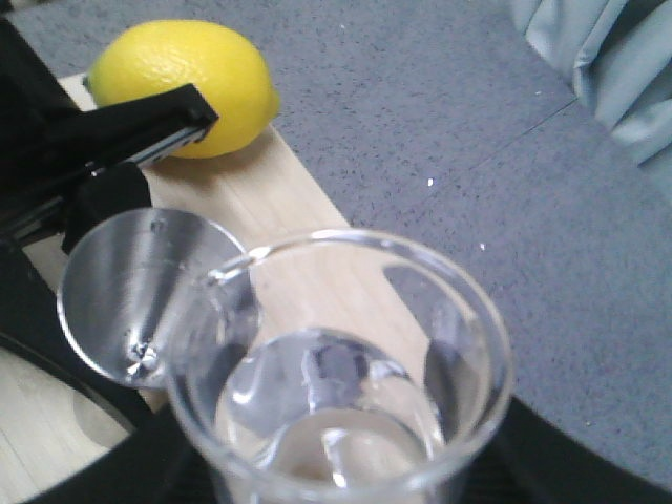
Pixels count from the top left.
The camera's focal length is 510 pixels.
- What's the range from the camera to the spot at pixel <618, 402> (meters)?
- 0.344 m
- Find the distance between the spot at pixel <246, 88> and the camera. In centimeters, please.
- 24.4 cm
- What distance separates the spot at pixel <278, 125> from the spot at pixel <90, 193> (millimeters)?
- 197 mm
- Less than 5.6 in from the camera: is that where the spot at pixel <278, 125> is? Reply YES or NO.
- NO
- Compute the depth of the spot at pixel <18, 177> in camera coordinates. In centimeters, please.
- 15.8 cm
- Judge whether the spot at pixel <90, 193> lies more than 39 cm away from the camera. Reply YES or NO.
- NO
